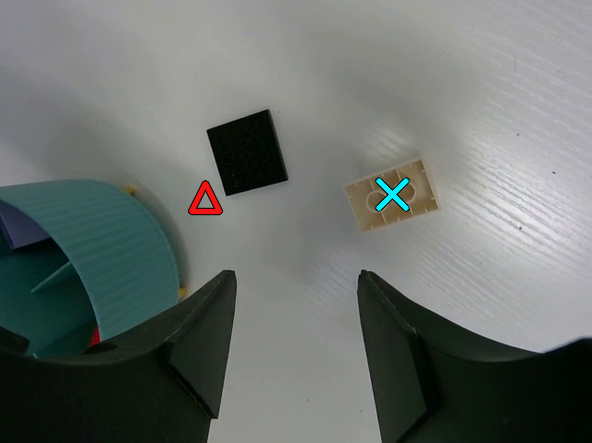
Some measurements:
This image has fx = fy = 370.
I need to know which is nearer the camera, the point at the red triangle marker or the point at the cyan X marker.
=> point at the cyan X marker
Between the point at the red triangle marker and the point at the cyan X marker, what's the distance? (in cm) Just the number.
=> 13.6
